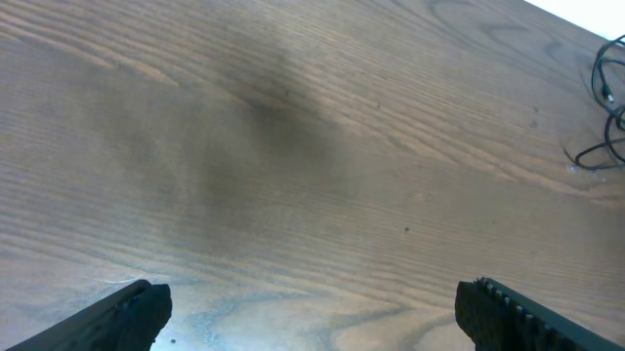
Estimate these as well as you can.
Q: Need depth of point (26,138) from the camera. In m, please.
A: 0.268m
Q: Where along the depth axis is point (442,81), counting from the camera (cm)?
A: 43.9cm
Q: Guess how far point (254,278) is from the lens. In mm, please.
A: 299mm
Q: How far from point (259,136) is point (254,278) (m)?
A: 0.144m
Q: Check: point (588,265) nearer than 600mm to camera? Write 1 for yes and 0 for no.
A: 1
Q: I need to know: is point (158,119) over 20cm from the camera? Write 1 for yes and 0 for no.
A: 1
